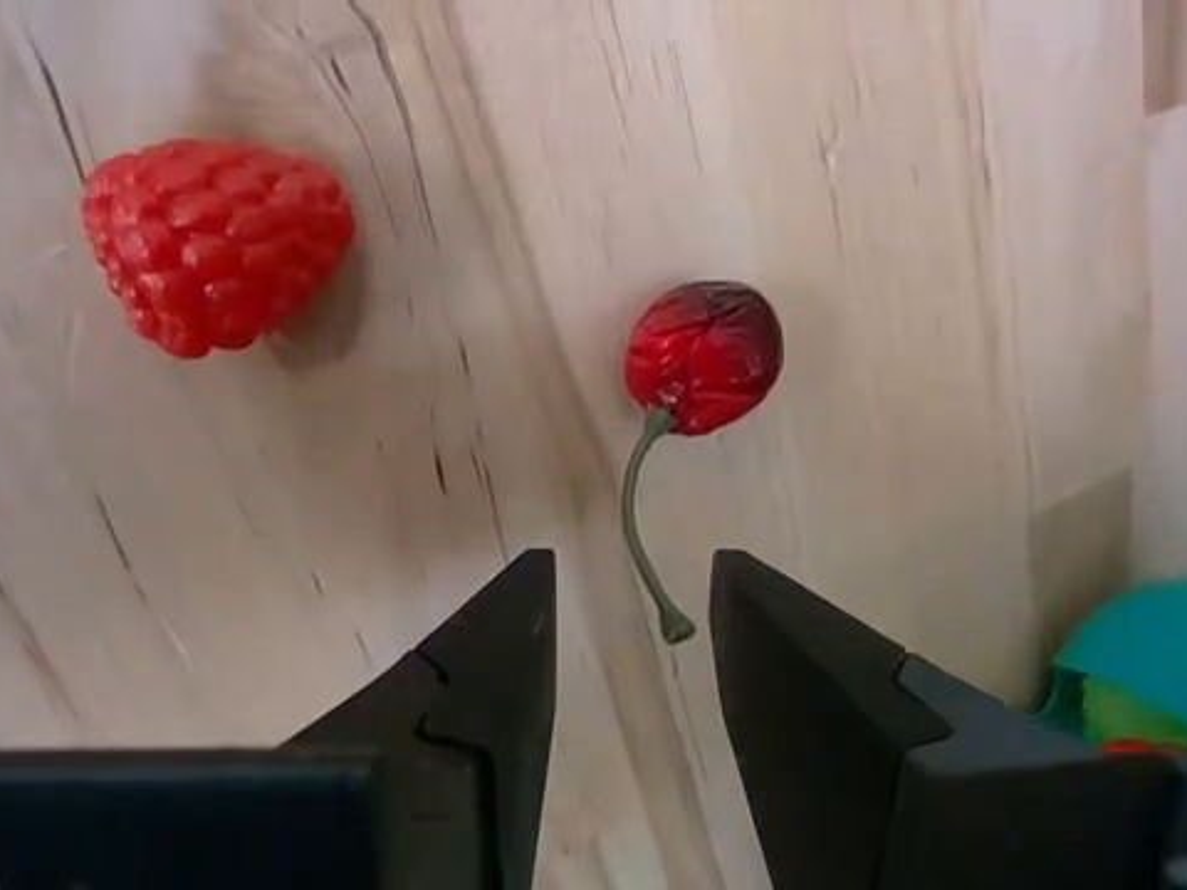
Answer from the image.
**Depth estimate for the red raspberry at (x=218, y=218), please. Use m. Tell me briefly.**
The distance between the lens and the red raspberry at (x=218, y=218) is 0.081 meters.

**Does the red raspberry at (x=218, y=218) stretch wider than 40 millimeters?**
No.

